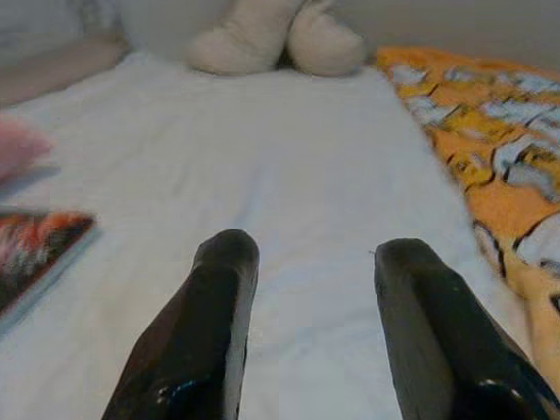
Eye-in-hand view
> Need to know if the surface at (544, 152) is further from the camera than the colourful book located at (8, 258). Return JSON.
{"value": true}
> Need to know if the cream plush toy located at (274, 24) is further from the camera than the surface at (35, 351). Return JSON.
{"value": true}
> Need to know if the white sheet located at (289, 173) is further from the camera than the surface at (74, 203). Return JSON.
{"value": true}
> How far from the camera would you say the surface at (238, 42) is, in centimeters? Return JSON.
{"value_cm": 107.7}
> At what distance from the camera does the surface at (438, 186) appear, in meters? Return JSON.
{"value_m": 0.579}
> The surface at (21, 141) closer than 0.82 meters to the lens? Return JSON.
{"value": true}
